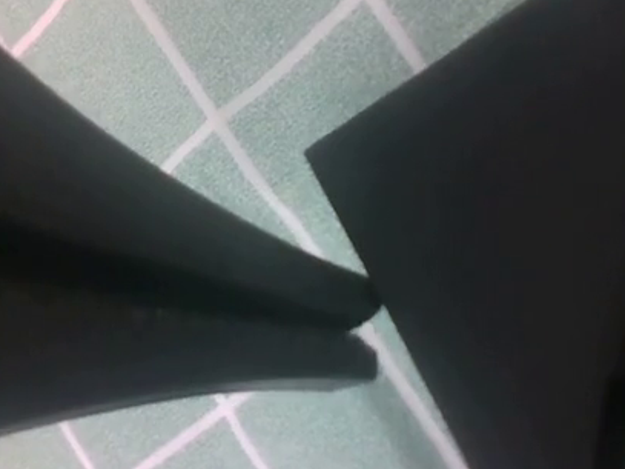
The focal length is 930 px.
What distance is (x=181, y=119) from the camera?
210mm

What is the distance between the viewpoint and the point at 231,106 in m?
0.204

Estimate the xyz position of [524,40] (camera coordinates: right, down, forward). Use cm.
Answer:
(3.0, -2.7, 13.2)

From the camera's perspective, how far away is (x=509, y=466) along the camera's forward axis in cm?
13.6

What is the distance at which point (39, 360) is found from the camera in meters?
0.115

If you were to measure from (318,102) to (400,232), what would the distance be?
2.34 inches

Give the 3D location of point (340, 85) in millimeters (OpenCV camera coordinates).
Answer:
(6, -30, 190)

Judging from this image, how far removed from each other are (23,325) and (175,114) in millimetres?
103

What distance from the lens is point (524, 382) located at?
0.133m

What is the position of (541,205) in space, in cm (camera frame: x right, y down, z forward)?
(3.2, -0.4, 13.1)

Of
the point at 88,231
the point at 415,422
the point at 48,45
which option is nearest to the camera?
the point at 88,231

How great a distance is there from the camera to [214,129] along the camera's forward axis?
20.6 centimetres

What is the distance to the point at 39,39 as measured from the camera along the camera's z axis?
0.230 metres

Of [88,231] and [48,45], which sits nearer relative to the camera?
[88,231]

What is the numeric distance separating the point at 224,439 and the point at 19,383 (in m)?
0.097

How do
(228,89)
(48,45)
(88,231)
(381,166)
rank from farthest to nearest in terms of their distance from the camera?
(48,45) > (228,89) > (381,166) > (88,231)

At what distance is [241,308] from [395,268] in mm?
25

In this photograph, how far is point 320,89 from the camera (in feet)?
0.633

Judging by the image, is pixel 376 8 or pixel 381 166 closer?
pixel 381 166

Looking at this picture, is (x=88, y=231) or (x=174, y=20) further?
(x=174, y=20)

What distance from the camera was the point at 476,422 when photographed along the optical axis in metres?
0.138

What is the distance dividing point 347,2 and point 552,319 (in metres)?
0.086
